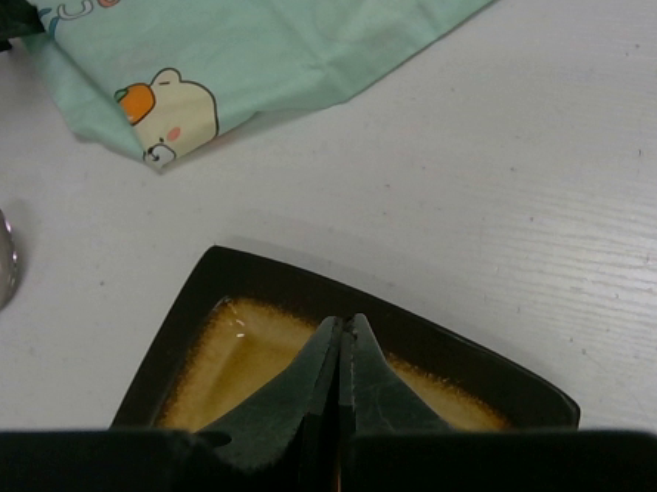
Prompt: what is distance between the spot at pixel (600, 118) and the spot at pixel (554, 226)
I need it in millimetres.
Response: 60 mm

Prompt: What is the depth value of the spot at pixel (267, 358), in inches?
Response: 11.5 in

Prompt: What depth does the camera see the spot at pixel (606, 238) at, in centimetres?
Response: 26.5 cm

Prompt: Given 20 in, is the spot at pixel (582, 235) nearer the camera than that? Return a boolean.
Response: true

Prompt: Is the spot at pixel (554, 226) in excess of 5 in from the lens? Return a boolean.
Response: true

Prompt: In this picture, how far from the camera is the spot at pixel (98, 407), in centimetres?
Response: 32.2 cm

